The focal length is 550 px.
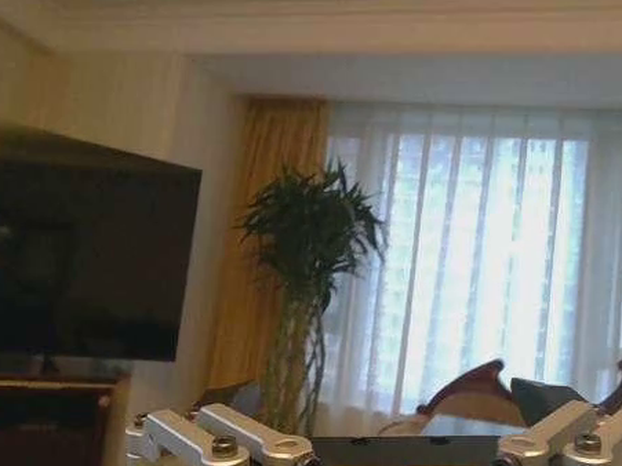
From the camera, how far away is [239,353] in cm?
319.9

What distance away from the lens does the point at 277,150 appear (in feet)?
10.972

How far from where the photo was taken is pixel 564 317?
2.829 meters

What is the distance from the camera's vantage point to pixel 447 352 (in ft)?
9.810

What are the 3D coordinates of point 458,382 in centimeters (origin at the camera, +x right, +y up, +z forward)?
(66.6, -67.7, 238.2)

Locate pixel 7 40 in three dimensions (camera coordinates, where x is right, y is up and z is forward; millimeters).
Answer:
(-1508, 957, 2896)

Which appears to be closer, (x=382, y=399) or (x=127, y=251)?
(x=127, y=251)

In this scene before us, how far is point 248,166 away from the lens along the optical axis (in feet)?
11.069

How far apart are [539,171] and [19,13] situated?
280.7 centimetres

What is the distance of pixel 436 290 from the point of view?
10.069ft

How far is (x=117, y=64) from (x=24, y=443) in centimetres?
185.8

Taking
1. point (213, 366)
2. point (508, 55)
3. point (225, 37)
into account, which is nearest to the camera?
point (508, 55)

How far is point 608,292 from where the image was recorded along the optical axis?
278.5 centimetres

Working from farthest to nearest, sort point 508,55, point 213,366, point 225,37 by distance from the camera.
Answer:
1. point 213,366
2. point 225,37
3. point 508,55

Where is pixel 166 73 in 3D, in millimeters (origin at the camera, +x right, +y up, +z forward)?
(-716, 791, 2820)

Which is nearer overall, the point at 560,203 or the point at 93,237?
the point at 93,237

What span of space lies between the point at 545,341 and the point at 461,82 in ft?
4.750

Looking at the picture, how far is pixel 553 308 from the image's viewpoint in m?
2.855

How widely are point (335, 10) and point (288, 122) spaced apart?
919 mm

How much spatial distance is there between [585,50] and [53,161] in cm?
221.2

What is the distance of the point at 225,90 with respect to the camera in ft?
10.451

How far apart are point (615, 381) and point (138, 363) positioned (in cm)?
243.2
